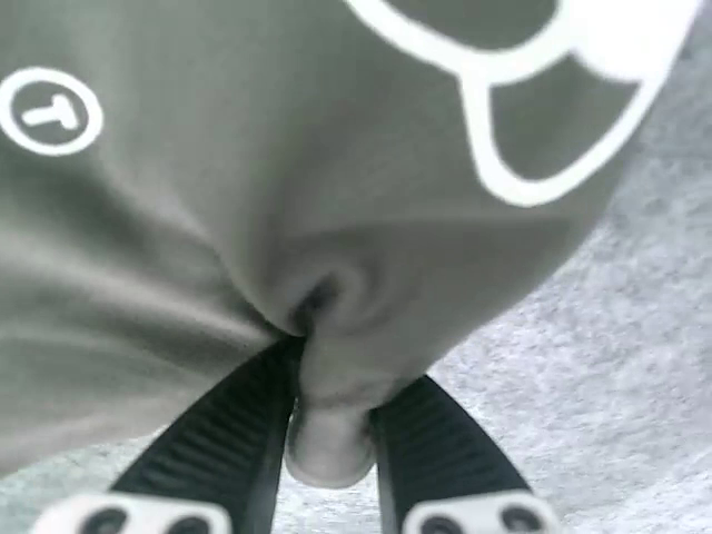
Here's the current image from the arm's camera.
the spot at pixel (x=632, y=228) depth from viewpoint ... 0.10 meters.
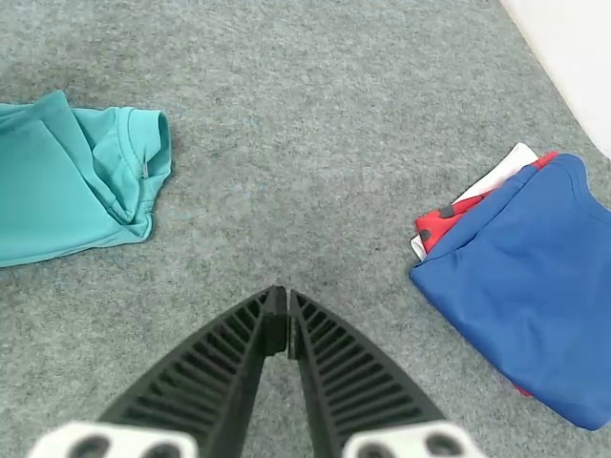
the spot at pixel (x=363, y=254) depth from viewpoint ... 0.33 meters.
